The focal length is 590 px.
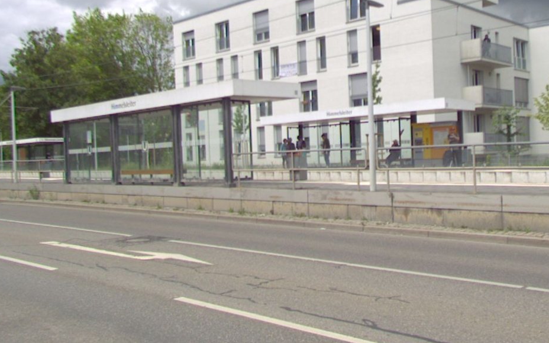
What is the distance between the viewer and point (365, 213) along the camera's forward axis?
1249 centimetres

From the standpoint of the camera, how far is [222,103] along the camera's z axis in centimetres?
1587

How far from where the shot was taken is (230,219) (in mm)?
14652

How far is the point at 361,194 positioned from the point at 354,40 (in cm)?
2984

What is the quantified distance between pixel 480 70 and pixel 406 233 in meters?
33.1

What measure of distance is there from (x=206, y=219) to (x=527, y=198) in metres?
7.79

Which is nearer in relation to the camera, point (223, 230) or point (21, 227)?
point (223, 230)

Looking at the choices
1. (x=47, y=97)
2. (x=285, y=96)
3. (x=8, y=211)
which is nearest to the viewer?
(x=285, y=96)

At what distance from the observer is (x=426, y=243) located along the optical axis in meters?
9.63

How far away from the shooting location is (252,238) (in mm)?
10873

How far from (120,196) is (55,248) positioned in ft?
32.0

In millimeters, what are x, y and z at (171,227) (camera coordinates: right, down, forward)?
(-2183, 1174, 13001)

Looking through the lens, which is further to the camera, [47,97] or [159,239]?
[47,97]

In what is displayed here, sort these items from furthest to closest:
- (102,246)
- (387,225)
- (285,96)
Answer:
1. (285,96)
2. (387,225)
3. (102,246)

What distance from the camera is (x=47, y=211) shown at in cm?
1888

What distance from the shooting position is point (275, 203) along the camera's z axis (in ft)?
47.7

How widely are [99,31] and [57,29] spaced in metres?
5.60

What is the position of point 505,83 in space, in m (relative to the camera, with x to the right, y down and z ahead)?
(17.42, -6.48, 42.90)

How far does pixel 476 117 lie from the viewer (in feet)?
132

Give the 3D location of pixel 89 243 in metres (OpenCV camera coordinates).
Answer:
(-3.20, 1.21, 10.72)

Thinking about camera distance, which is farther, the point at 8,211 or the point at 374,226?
the point at 8,211

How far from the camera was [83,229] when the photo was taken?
13256mm

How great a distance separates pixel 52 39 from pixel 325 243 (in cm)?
5253
